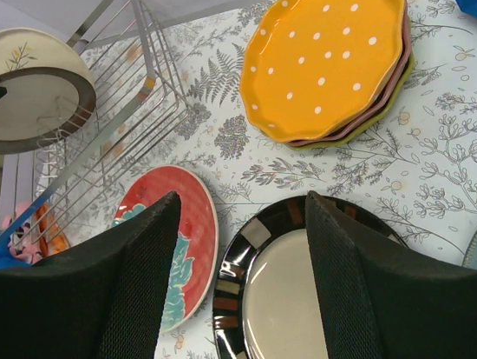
**Fingertips to the glossy plate at [324, 49]: how far? In cm, please.**
25.5

